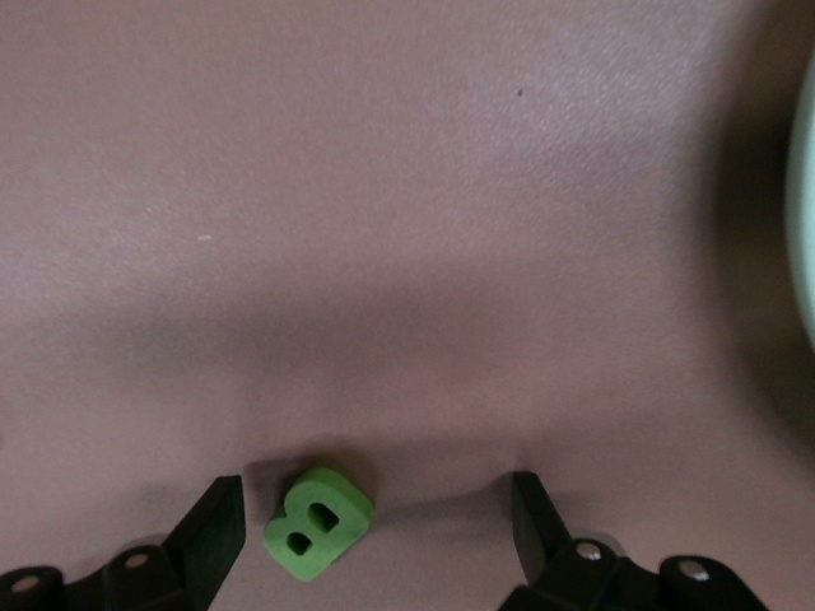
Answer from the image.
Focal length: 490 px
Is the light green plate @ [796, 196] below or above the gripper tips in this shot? Above.
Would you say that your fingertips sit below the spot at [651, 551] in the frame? No.
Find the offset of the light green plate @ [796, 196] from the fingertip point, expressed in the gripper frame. Right by 9.0 cm, up by 8.9 cm and back by 5.4 cm.
